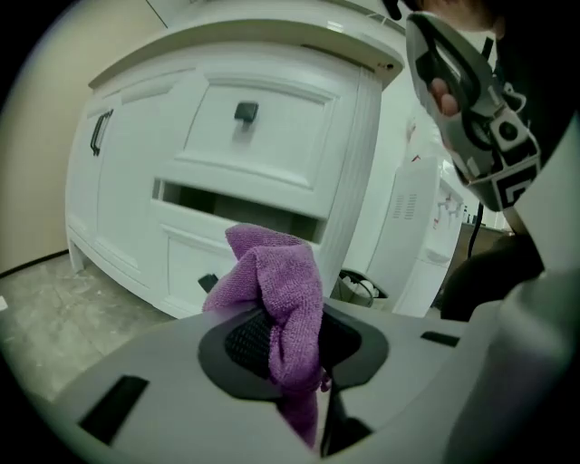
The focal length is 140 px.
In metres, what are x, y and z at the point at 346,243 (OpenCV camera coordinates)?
(0.088, 0.018, 0.205)

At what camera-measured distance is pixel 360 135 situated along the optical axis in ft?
0.554

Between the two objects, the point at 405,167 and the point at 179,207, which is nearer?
the point at 179,207

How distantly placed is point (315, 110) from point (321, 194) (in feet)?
0.428

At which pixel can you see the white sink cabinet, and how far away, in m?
[246,164], 0.171 m

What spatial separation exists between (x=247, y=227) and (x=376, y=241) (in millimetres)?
824

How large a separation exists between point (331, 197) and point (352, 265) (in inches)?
27.34

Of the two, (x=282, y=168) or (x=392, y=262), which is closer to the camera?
(x=282, y=168)

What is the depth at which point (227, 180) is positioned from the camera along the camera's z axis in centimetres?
16.8

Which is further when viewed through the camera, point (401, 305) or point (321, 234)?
point (401, 305)

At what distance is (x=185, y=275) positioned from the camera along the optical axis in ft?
0.643

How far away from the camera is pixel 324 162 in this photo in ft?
0.575

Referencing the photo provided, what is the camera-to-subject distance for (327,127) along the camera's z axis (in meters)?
0.165

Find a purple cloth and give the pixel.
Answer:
[280,289]

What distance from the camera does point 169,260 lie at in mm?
189

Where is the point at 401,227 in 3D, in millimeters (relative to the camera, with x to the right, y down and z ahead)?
(532, -19, 554)

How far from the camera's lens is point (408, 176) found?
0.544 m

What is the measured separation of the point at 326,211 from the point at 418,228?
1.764 feet

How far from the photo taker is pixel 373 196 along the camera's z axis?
67.6 centimetres
